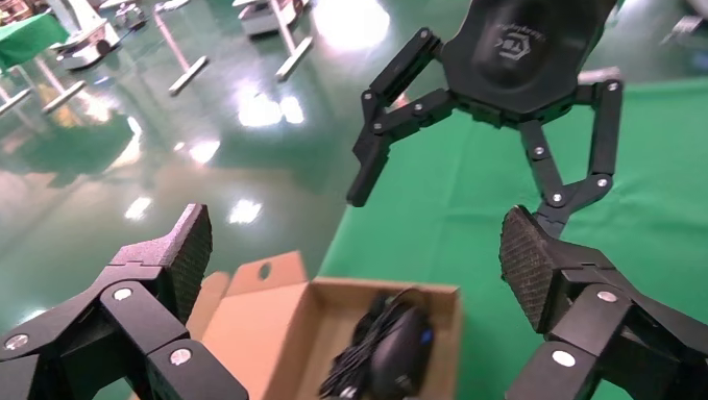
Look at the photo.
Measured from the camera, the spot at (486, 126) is 78.2 centimetres away.
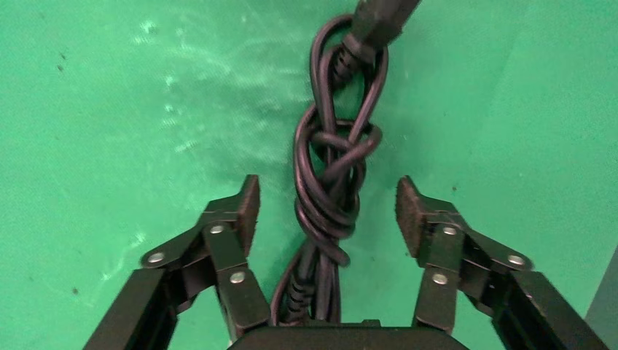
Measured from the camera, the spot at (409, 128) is 22.1 centimetres away.
